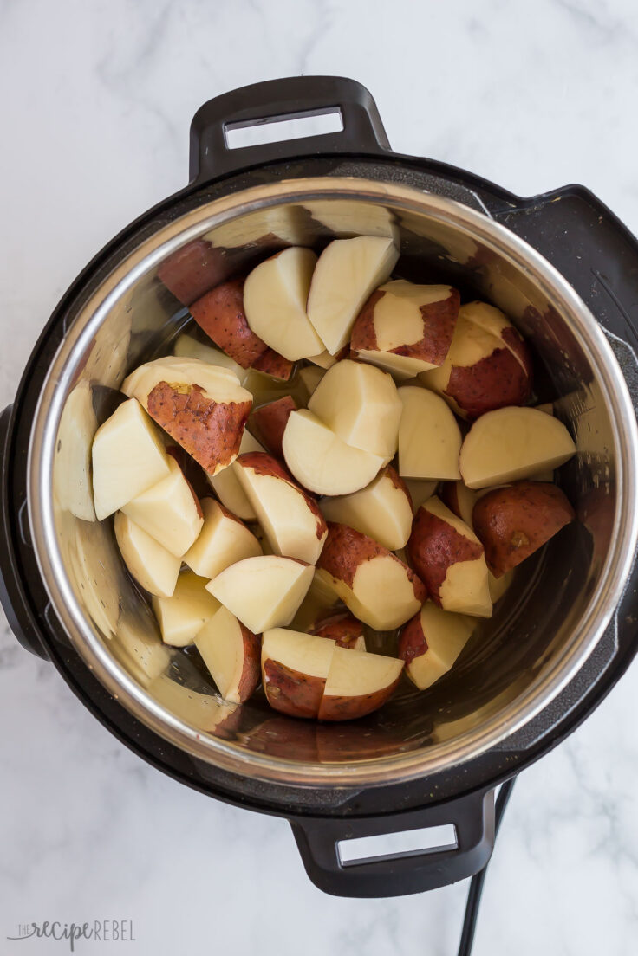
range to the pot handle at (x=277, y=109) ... 41.7 centimeters
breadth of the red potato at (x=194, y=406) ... 3.5 centimeters
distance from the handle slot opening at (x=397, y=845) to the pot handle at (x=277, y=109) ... 33.6 centimeters
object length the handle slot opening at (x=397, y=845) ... 5.6 centimeters
